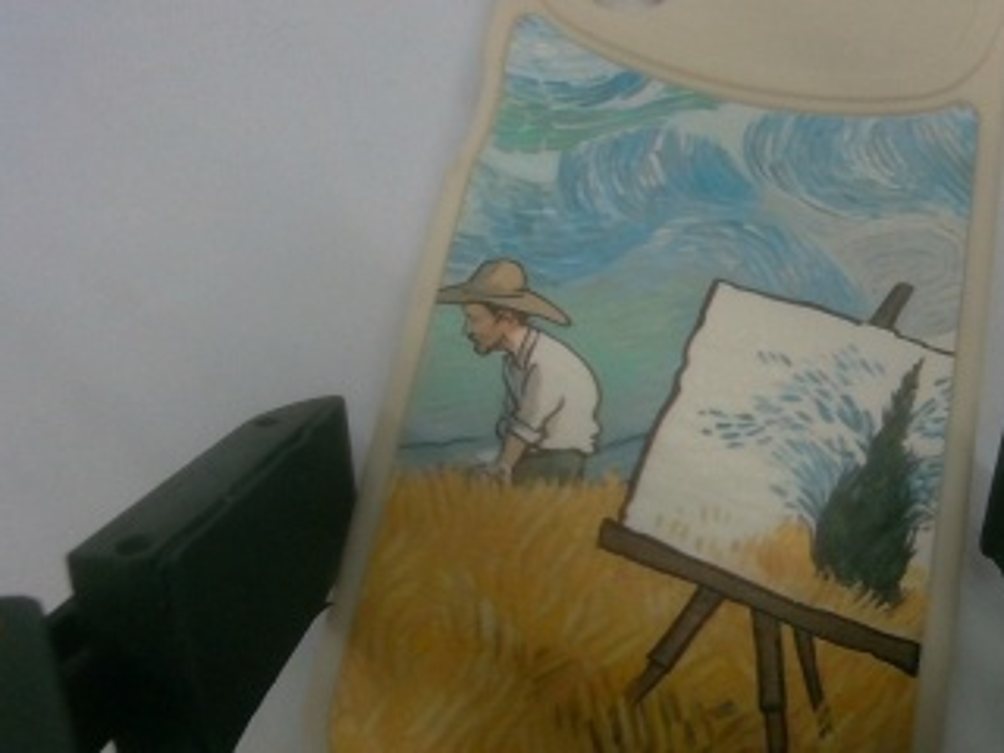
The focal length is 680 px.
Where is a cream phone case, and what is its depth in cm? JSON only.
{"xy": [654, 556], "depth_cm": 8.8}
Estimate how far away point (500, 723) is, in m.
0.084
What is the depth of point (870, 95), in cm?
10.6
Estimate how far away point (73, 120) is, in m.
0.116
